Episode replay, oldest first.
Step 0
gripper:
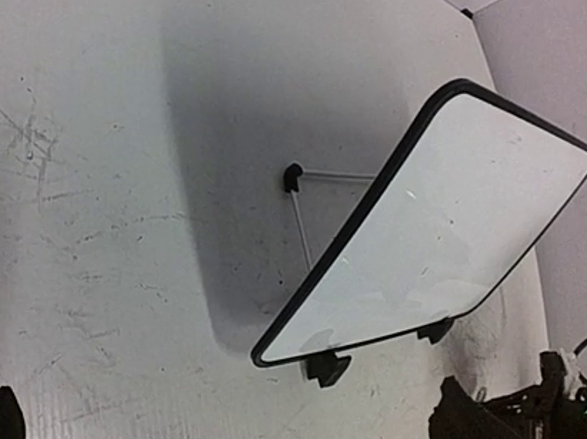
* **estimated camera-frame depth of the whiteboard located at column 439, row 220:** 27.9 cm
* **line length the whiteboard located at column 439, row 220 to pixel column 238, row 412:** 17.8 cm
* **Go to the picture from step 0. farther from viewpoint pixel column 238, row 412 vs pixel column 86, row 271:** pixel column 238, row 412
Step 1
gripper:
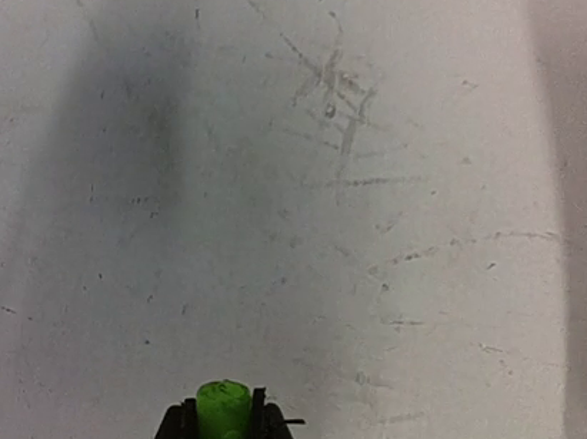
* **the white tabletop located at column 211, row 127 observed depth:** 16.3 cm
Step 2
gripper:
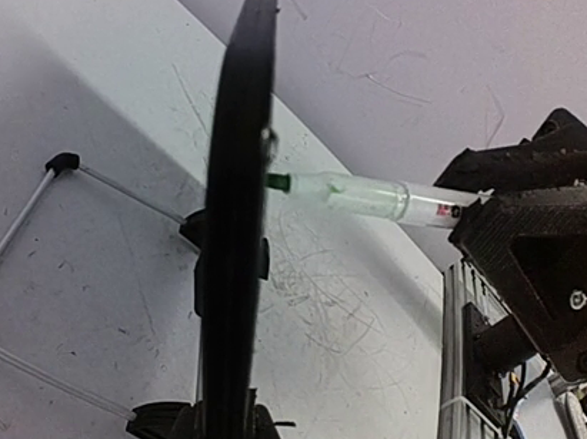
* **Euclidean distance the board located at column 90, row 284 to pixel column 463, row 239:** 21.2 cm
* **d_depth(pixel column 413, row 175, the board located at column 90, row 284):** 43.1 cm
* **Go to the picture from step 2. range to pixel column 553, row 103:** 60.4 cm
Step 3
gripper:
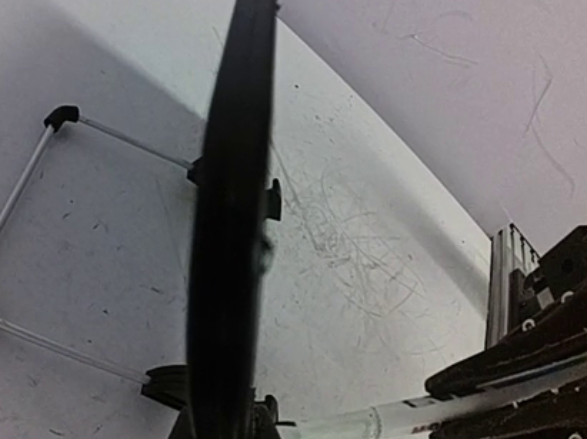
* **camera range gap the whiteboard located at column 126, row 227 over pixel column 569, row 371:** 15.6 cm
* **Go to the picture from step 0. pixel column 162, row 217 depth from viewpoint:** 30.3 cm
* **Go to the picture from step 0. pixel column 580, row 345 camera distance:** 71.6 cm
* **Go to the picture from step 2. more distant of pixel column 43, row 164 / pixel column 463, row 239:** pixel column 43, row 164
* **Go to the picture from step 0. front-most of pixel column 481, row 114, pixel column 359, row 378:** pixel column 481, row 114
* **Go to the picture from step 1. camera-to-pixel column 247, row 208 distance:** 16.0 cm
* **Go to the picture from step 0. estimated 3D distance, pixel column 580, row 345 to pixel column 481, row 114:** 68.8 cm
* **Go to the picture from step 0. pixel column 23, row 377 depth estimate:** 22.1 cm
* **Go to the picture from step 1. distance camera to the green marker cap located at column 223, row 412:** 8.6 cm
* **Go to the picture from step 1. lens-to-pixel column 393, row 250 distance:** 16.8 cm
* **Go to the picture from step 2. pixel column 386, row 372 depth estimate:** 43.0 cm
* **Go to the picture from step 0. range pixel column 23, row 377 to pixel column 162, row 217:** 13.3 cm
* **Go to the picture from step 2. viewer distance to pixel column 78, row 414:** 20.6 cm
